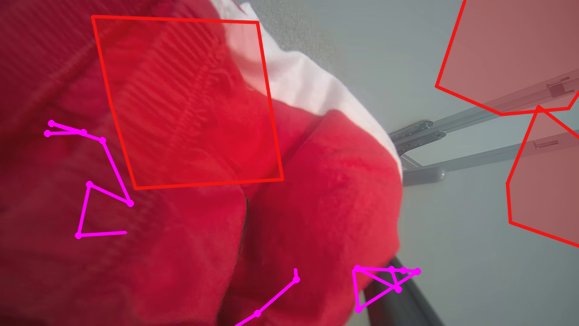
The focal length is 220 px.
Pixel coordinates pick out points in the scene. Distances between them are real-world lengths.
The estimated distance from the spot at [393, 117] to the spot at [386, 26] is 212mm.
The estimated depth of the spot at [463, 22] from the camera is 368mm.
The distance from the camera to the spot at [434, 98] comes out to 492mm.
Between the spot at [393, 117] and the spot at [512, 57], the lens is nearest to the spot at [512, 57].
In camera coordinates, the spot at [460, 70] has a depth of 435mm.
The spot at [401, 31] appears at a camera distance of 408mm.
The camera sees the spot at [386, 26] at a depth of 408mm.
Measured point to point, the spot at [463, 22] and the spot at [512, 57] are 121mm apart.
